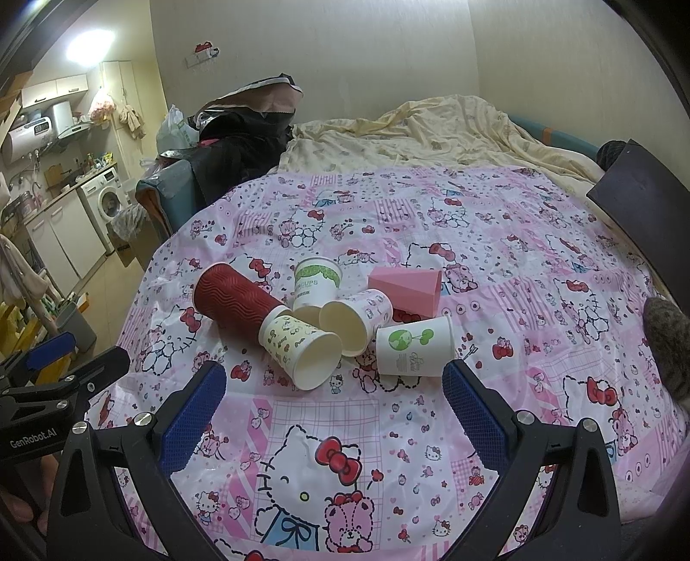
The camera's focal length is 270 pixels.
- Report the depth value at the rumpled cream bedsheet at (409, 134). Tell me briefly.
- Roughly 117.7 centimetres.
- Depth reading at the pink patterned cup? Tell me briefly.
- Close to 28.0 centimetres.
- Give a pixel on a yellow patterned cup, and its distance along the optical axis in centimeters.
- (297, 347), 25.9 centimetres
